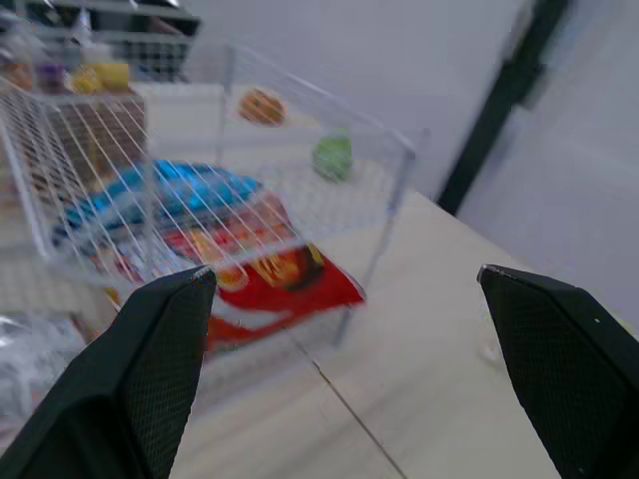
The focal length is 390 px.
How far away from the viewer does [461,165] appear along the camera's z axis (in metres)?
0.774

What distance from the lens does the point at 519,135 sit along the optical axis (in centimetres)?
69.8

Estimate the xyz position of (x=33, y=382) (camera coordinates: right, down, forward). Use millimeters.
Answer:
(-181, 88, 243)

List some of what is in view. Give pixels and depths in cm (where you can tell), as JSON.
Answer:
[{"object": "white wall", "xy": [379, 51]}, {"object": "silver packet", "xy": [30, 360], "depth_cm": 25.3}, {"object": "red snack bag", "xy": [271, 280], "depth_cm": 30.4}, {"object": "dark pillar", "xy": [494, 100], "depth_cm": 69.9}, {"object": "white wire basket", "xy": [301, 140]}, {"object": "blue snack bag", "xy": [178, 189]}]

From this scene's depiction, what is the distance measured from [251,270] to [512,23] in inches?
25.68

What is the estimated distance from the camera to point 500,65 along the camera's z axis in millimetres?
679

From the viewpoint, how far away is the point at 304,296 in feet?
1.070

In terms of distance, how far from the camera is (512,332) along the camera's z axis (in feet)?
0.291

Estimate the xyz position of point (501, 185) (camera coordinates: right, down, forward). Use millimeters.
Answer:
(347, -110, 743)

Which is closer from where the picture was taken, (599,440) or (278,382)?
(599,440)

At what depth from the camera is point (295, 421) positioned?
0.313 metres

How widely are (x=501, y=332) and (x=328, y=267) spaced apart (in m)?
0.243

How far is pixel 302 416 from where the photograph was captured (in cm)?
31.7

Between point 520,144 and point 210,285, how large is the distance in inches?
29.30

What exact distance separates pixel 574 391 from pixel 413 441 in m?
0.290

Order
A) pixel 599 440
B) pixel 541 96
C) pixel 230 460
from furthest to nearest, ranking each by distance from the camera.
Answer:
pixel 541 96
pixel 230 460
pixel 599 440

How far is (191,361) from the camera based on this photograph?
0.082 m

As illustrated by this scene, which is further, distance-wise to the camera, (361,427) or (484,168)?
(484,168)
